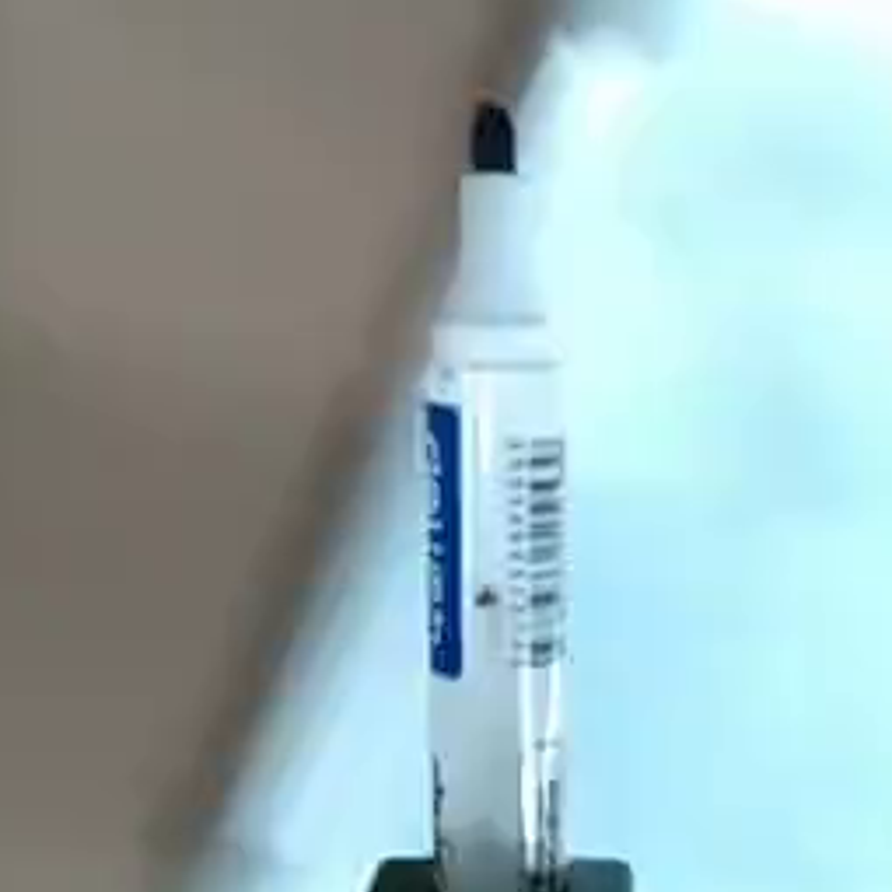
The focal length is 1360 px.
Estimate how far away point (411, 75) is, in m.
0.264
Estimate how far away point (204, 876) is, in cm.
35.1
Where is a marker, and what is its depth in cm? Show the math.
Location: (491, 411)
Endpoints: (428, 706), (561, 706)
Size in pixels = 561 − 428 = 133 px
Actual size ≈ 1.4 cm
Distance from the camera = focal length × actual size ÷ size in pixels = 1360 × 1.4 ÷ 133 = 14.3 cm
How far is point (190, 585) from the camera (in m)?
0.308
